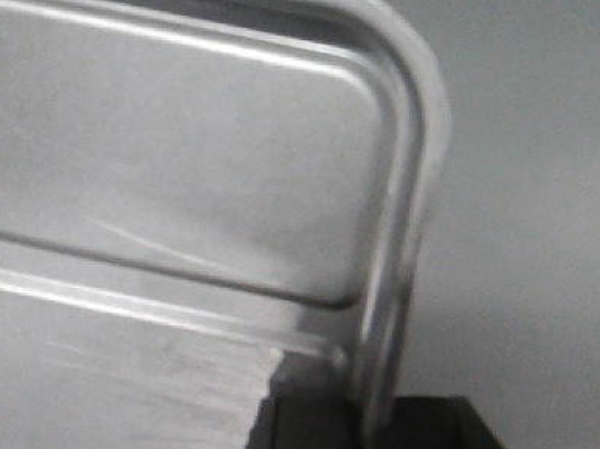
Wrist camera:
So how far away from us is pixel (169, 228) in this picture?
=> approx. 0.131 meters
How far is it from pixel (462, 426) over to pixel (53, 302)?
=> approx. 0.076 meters
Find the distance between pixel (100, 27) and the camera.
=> approx. 0.125 meters
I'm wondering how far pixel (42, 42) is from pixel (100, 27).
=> approx. 0.010 meters
